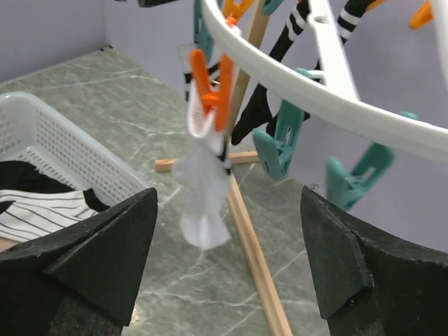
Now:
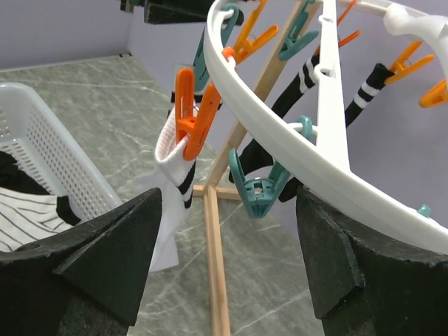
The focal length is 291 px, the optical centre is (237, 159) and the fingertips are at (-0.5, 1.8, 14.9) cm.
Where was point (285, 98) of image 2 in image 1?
[277, 49]
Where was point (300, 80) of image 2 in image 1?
[289, 29]
